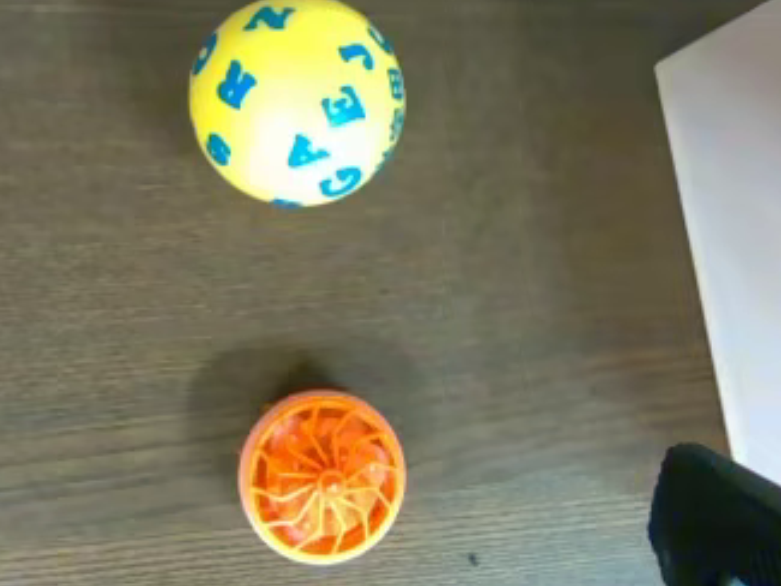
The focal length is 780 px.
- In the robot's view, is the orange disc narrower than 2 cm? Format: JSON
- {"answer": false}
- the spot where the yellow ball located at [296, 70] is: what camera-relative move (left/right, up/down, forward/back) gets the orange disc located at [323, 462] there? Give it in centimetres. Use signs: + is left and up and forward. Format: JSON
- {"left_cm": 0.8, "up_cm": 11.5, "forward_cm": -2.1}
